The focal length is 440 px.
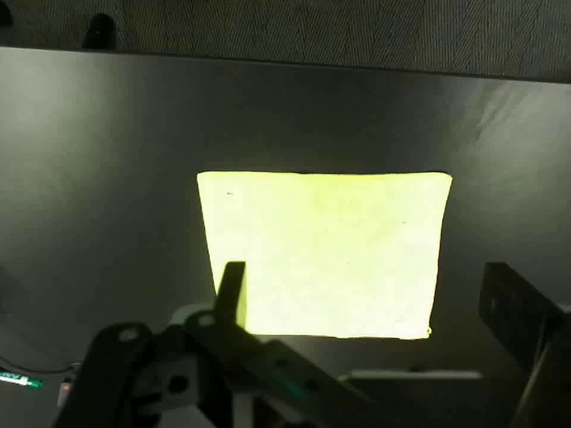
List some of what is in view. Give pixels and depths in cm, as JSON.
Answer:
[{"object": "carpet", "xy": [281, 30], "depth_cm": 122.9}, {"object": "towel", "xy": [331, 249], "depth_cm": 68.7}, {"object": "bench", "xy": [79, 149], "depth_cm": 62.2}]

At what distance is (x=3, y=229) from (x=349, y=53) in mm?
967

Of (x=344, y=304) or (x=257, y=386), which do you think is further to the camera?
(x=344, y=304)

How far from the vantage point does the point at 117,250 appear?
712 mm

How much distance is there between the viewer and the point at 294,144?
605 mm

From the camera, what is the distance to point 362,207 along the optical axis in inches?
25.44

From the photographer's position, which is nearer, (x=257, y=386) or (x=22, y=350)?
(x=257, y=386)

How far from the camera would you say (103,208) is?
26.46 inches

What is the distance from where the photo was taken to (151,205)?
0.665m

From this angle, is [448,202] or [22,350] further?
[22,350]

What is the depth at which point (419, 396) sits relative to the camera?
91 mm

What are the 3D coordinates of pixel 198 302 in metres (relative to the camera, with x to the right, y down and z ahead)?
(-0.151, 0.155, 0.757)

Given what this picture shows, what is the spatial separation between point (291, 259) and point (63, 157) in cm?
37.2

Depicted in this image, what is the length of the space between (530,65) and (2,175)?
1300 mm

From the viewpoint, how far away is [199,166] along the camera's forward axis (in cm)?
62.9

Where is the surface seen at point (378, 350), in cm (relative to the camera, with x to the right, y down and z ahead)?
(16.9, 24.8, 79.2)

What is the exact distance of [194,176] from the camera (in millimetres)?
638

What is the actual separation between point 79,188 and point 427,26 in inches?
39.62
